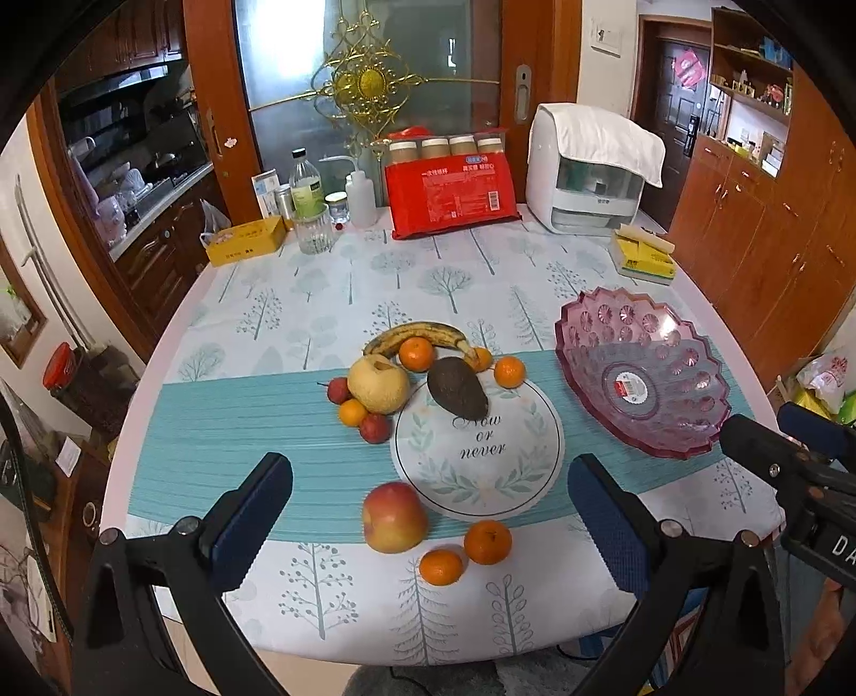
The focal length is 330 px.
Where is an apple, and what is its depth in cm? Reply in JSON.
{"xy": [394, 513], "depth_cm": 25.7}
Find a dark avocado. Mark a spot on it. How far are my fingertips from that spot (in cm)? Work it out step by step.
Where the fingertips would meet: at (425, 448), depth ≈ 13.1 cm
Dark avocado: at (453, 383), depth ≈ 35.5 cm
Ahead = object depth − fingertip depth = 35.5 − 13.1 = 22.4 cm
Right of the fingertips ≈ 3.0 cm
Down from the fingertips ≈ -1.3 cm
Distance = √(ahead² + right² + down²) = √(22.4² + 3.0² + (-1.3)²) = 22.6 cm
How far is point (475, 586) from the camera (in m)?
0.262
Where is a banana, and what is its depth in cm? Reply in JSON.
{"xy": [441, 334], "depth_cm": 42.9}
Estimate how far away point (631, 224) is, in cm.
63.2
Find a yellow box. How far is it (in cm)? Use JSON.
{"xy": [260, 237], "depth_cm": 61.8}
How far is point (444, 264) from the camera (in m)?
0.581
